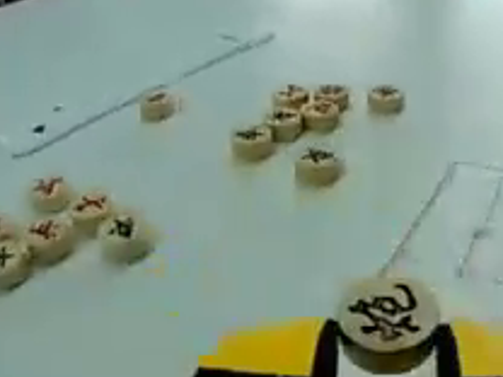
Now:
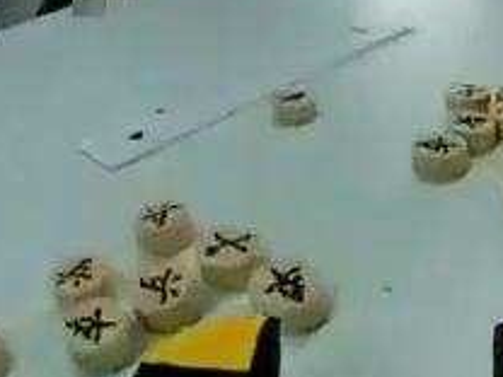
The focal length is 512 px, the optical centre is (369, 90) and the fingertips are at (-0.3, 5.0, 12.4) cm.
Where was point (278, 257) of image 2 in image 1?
[120, 211]
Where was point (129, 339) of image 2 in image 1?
[22, 264]
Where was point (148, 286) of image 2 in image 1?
[36, 231]
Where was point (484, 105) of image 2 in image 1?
[300, 102]
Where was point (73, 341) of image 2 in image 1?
out of view
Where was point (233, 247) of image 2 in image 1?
[94, 205]
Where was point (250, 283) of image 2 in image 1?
[99, 228]
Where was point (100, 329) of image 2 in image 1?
[4, 259]
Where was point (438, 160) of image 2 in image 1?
[248, 146]
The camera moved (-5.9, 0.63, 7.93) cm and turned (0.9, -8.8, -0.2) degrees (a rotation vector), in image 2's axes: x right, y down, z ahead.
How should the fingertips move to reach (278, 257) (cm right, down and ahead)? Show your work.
In image 1: (120, 211)
Lens distortion: too large to triangulate
Depth ≈ 19.1 cm
Right of the camera ≈ -3.6 cm
Down from the camera ≈ 6.5 cm
Offset = (right, down, depth) - fingertips = (-3.6, 6.5, 19.1) - (-0.3, 5.0, 12.4) = (-3.3, 1.5, 6.7) cm
Between the fingers? no
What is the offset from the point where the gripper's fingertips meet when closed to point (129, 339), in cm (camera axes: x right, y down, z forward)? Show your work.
In image 1: (22, 264)
Lens distortion: too large to triangulate
Depth ≈ 14.1 cm
Right of the camera ≈ -7.9 cm
Down from the camera ≈ 8.2 cm
Offset = (right, down, depth) - fingertips = (-7.9, 8.2, 14.1) - (-0.3, 5.0, 12.4) = (-7.6, 3.2, 1.7) cm
Between the fingers? no
